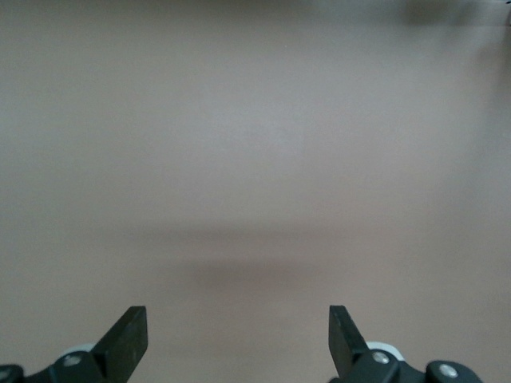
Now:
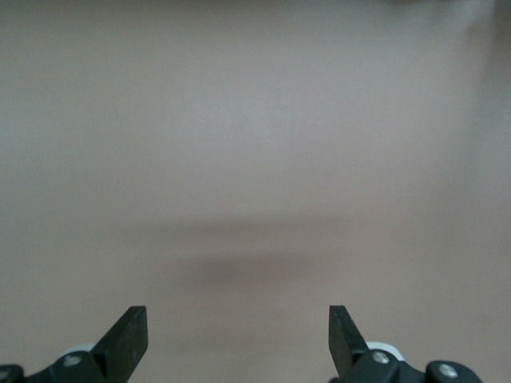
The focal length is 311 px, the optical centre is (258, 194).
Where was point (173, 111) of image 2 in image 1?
[190, 116]
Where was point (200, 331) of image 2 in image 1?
[204, 334]
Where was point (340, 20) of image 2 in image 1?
[356, 37]
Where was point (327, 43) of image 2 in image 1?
[343, 58]
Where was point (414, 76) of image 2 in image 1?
[425, 95]
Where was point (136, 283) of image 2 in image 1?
[143, 283]
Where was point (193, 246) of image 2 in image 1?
[202, 249]
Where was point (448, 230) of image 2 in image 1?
[451, 245]
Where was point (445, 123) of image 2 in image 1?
[453, 141]
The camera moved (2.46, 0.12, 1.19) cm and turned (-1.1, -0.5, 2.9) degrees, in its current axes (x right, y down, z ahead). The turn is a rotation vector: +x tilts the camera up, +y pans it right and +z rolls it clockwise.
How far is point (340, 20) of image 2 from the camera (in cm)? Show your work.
Match in image 1: (356, 37)
Lens distortion: small
With the camera's turn undone = (356, 37) rotated by (1.1, 0.5, -2.9) degrees = (352, 24)
Disparity in x = 352 - 340 = 12 px
Pixels from centre = 352 - 258 = 94 px
Depth = (focal length × move right - pixels from centre × move ahead) / disparity = (311 × 2.46 - 94 × 1.19) / 12 = (765.06 - 111.86) / 12 = 653.2 / 12 = 54.4 cm
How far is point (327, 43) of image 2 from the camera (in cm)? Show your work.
Match in image 1: (343, 58)
Lens distortion: small
With the camera's turn undone = (343, 58) rotated by (1.1, 0.5, -2.9) degrees = (339, 46)
Disparity in x = 339 - 327 = 12 px
Pixels from centre = 339 - 258 = 81 px
Depth = (focal length × move right - pixels from centre × move ahead) / disparity = (311 × 2.46 - 81 × 1.19) / 12 = (765.06 - 96.39) / 12 = 668.67 / 12 = 55.7 cm
